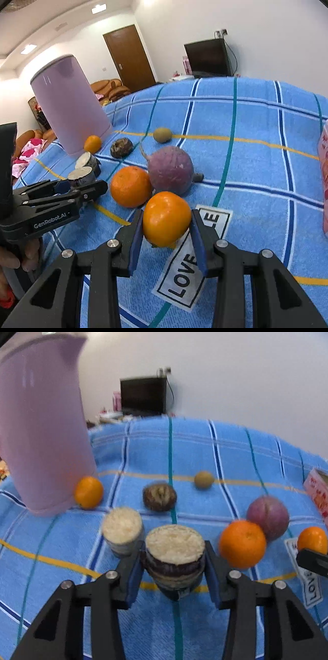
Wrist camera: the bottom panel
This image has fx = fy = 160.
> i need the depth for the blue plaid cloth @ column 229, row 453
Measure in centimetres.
25.0 cm
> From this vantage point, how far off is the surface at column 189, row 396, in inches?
52.1 in
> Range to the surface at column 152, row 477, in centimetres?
23.0 cm
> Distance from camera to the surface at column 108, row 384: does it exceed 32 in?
yes
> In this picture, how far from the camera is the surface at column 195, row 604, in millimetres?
101 mm
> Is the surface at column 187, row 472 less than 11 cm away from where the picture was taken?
no
